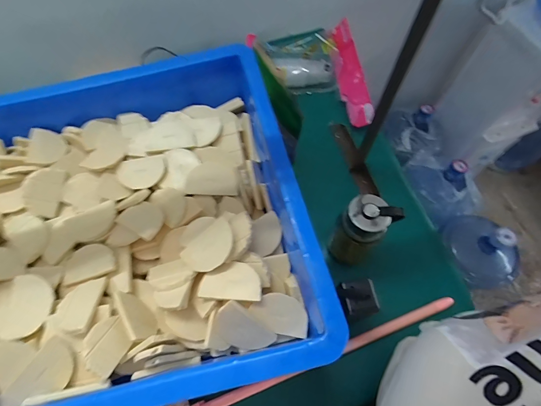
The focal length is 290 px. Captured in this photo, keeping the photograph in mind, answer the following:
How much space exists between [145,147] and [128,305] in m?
0.208

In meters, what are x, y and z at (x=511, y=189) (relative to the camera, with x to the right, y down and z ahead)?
(1.129, -0.063, 1.395)

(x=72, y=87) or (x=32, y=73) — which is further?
(x=32, y=73)

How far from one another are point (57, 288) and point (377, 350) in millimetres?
492

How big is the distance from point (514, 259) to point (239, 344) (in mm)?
954

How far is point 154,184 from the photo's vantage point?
0.400 metres

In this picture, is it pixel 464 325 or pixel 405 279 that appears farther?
pixel 405 279

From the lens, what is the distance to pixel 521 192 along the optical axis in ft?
4.595

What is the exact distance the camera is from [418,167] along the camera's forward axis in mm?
1046

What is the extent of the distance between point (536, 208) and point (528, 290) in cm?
50.9

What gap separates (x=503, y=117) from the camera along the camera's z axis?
40.21 inches

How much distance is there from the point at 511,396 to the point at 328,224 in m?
0.467

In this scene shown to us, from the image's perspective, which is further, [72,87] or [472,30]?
[472,30]

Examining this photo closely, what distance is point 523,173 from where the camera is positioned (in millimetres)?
1350

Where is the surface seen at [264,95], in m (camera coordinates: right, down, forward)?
(-0.008, -0.139, 0.384)

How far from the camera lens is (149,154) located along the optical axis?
1.322ft

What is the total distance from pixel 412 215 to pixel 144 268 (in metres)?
0.522

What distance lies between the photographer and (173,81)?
45.6cm

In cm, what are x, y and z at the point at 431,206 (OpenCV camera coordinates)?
(54.5, 1.2, 100.3)

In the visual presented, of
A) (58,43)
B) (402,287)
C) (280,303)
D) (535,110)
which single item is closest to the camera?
(280,303)

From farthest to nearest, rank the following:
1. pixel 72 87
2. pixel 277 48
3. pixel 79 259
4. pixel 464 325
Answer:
pixel 277 48
pixel 72 87
pixel 79 259
pixel 464 325

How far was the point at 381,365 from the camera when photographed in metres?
0.497

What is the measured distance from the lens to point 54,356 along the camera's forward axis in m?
0.300
